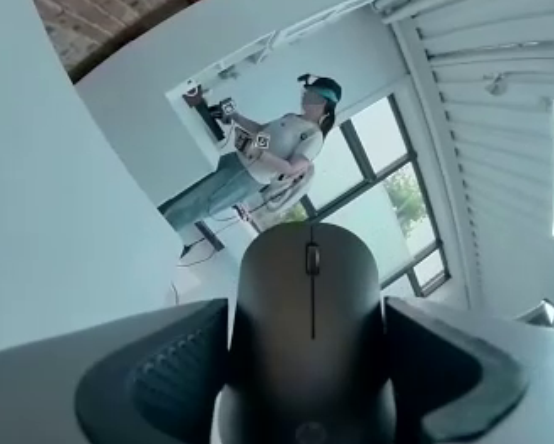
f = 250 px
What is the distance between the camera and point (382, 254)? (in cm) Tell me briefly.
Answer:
It's about 354 centimeters away.
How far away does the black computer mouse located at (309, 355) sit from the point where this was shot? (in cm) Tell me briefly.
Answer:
Maybe 9 centimeters.
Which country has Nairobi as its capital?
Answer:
Kenya
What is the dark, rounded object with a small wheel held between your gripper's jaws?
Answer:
A computer mouse
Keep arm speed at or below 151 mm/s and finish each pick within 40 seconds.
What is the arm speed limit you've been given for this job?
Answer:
151 mm/s
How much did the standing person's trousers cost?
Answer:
I can't tell their price from a photo.
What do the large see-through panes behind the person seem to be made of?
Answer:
Glass
